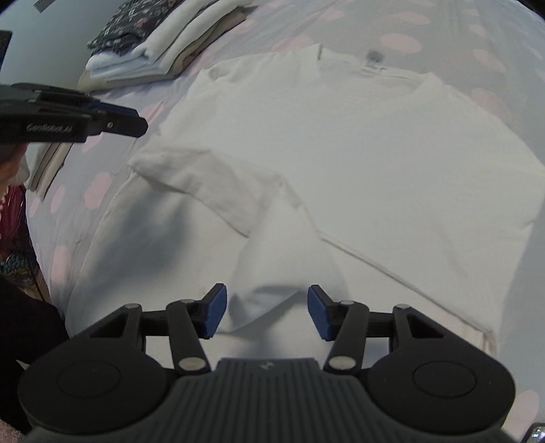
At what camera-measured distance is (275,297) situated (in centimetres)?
16.6

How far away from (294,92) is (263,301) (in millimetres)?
251

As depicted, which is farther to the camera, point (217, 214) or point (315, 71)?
point (315, 71)

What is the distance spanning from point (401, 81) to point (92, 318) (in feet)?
1.663

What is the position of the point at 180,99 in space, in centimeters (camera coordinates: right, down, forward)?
(-15.0, -20.8, 35.3)

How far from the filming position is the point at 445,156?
209mm

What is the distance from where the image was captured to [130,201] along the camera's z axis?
29.8cm

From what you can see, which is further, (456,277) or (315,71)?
(315,71)

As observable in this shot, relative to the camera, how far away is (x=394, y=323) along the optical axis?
0.257 feet

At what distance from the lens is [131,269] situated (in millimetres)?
263

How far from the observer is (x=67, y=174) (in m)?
0.399

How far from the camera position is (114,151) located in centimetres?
35.9

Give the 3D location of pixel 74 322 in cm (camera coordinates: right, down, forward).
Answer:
(-28.9, 13.7, 26.7)

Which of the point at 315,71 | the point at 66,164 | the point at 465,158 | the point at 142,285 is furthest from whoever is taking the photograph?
the point at 66,164

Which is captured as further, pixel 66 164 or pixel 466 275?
pixel 66 164

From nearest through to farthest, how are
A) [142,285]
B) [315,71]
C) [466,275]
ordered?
[466,275] < [142,285] < [315,71]

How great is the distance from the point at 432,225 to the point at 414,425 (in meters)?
0.200

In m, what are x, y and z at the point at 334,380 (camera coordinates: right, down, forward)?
(0.014, 0.035, 0.050)

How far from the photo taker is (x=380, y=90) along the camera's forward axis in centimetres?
25.9

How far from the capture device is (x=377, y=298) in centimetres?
18.8

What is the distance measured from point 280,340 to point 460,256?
0.173m

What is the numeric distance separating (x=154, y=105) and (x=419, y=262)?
0.446 metres

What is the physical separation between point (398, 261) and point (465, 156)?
14.3 centimetres
